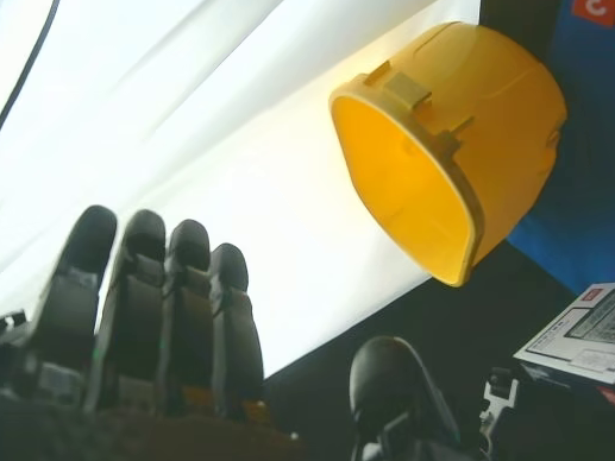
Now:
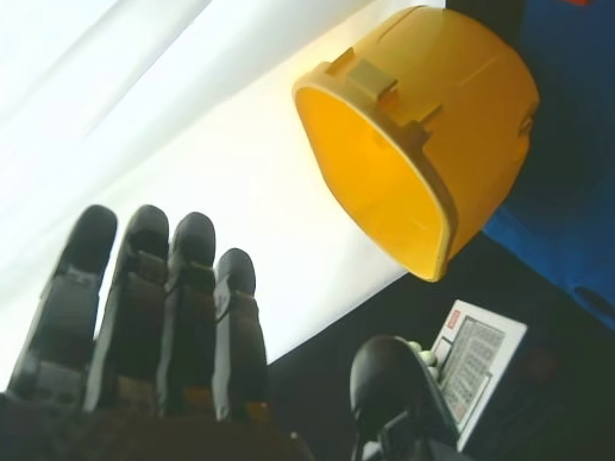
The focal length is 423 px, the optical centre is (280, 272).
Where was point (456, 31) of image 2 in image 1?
[488, 46]
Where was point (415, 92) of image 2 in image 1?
[448, 103]
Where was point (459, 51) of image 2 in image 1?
[491, 66]
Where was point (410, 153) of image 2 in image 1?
[442, 161]
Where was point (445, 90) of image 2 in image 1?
[476, 103]
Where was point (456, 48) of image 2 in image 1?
[487, 63]
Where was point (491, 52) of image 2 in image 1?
[522, 68]
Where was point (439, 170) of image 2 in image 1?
[469, 177]
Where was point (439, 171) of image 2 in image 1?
[469, 178]
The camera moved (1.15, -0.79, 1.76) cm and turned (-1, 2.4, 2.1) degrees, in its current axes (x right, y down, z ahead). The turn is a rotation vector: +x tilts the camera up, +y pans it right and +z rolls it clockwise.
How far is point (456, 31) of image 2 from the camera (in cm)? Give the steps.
In image 1: (488, 46)
Lens distortion: too large to triangulate
Depth ≈ 25.3 cm
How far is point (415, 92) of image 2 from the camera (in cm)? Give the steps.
In image 1: (448, 103)
Lens distortion: too large to triangulate
Depth ≈ 23.9 cm
